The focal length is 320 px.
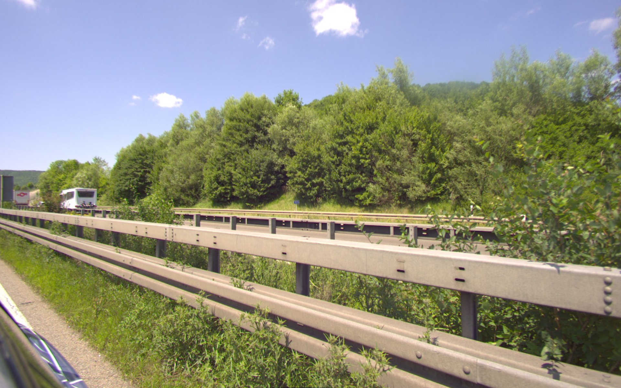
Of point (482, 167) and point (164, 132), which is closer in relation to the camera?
point (482, 167)

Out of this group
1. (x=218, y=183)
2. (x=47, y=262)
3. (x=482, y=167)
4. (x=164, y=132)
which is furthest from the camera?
(x=164, y=132)

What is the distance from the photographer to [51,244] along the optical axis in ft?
22.6

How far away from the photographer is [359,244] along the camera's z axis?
440 inches

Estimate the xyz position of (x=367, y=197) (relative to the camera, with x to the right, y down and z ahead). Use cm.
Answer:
(498, 34, 2608)

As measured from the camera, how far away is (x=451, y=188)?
22.5 meters

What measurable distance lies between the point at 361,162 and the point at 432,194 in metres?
6.19

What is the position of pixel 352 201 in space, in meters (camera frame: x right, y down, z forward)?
(4.27, 0.77, 29.40)

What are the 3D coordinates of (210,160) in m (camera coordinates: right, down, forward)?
(-12.05, -3.95, 40.69)

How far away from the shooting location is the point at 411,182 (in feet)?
76.3

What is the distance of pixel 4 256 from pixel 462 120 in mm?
23459

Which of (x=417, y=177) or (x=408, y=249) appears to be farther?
(x=417, y=177)

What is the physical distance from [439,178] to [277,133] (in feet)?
61.4

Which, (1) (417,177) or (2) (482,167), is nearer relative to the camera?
(2) (482,167)

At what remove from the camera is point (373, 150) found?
86.4 feet

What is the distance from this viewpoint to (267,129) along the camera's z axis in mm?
37768

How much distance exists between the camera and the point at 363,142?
2665cm

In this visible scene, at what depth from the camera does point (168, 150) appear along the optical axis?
184 feet

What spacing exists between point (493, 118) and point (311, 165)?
1586 cm

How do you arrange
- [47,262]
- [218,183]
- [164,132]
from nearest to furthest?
[47,262] → [218,183] → [164,132]

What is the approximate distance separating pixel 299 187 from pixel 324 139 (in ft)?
20.7

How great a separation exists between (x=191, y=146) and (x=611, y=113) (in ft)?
145

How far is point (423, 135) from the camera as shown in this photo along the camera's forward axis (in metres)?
23.2
